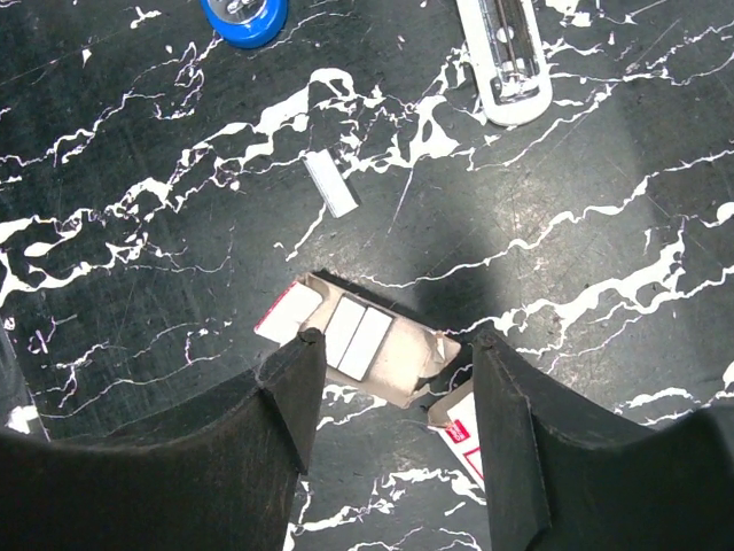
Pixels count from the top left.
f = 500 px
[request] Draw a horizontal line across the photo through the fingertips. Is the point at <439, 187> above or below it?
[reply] The point at <439, 187> appears above the fingertips in the photo.
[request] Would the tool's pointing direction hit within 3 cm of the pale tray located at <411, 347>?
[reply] No.
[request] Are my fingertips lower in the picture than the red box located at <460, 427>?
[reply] No.
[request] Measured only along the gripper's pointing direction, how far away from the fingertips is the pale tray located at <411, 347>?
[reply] The pale tray located at <411, 347>: 4.2 cm.
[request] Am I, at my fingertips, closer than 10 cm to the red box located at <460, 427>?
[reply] Yes.
